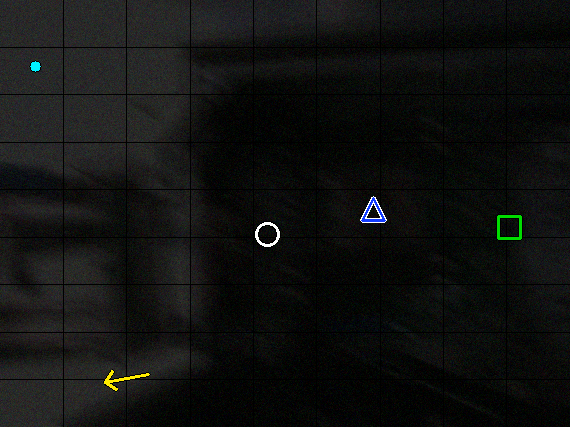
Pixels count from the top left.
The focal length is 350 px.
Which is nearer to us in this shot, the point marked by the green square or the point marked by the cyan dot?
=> The point marked by the cyan dot
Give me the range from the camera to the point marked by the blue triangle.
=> 35.2 centimetres
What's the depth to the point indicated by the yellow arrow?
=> 37.0 centimetres
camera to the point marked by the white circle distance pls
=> 35.4 centimetres
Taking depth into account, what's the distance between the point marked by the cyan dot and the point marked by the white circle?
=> 22.5 centimetres
